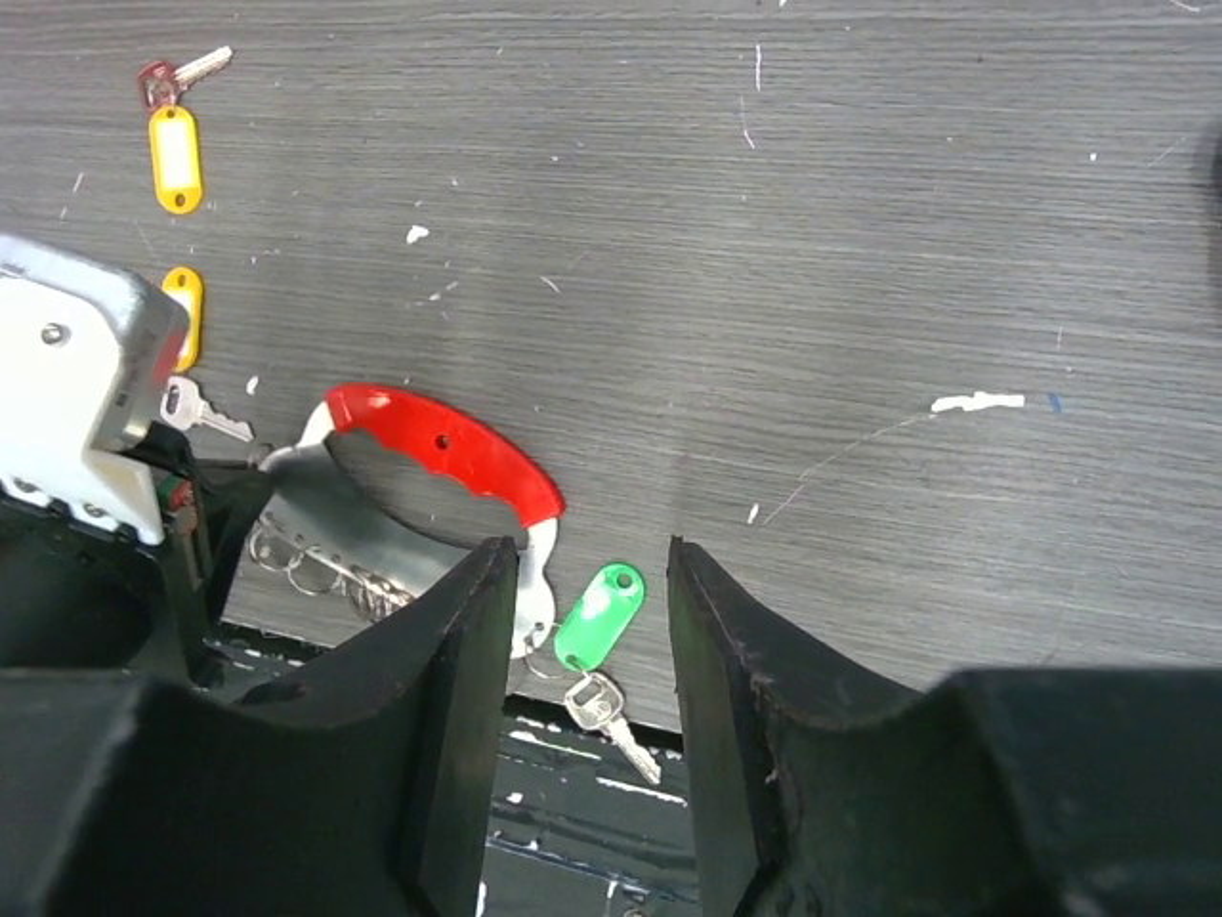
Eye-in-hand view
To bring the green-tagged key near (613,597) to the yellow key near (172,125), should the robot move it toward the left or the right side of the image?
Left.
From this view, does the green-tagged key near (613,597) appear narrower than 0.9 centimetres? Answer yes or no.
No.
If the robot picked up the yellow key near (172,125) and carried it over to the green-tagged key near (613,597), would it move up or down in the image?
Down.
